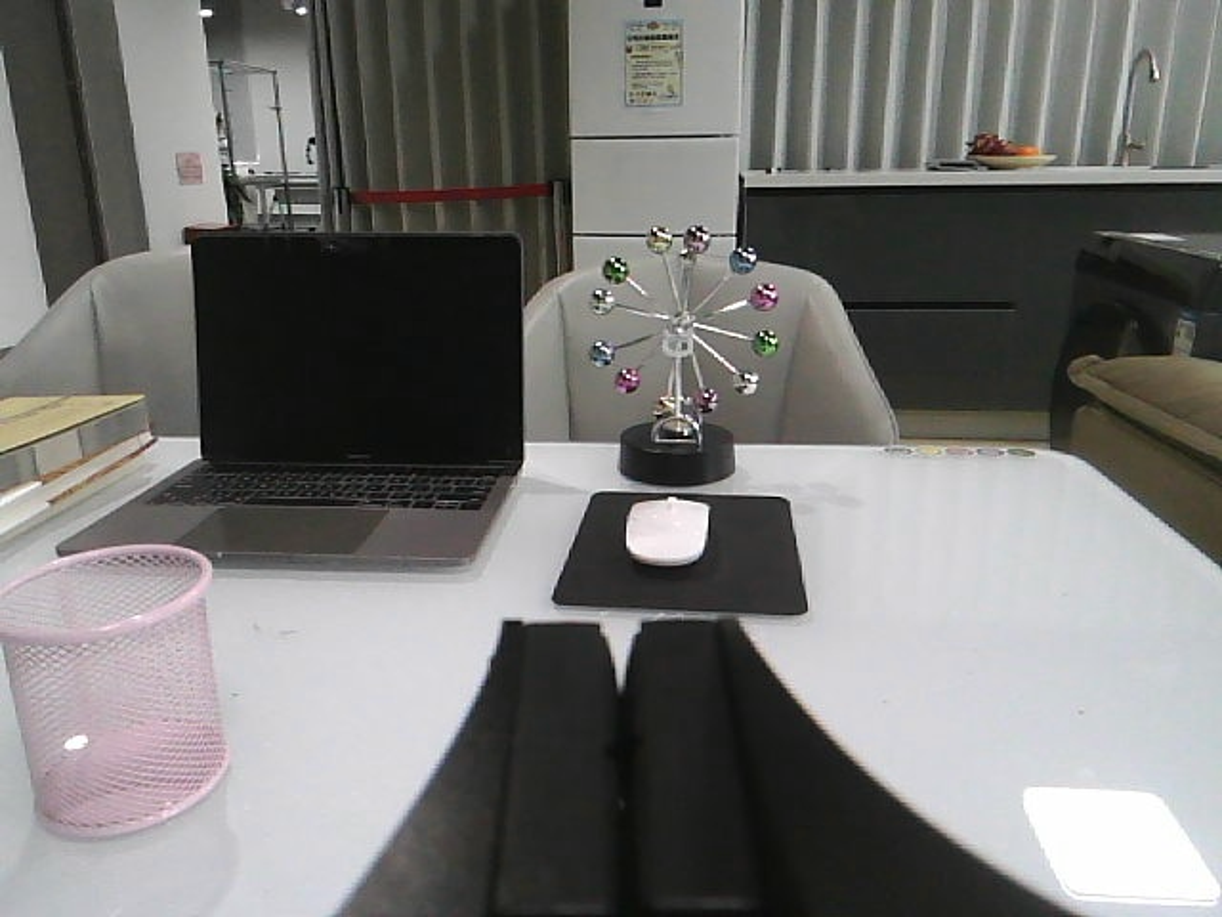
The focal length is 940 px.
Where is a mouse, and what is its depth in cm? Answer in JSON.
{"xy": [669, 530], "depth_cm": 66.2}
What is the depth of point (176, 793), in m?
0.415
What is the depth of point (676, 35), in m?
3.082
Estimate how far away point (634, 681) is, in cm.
10.6
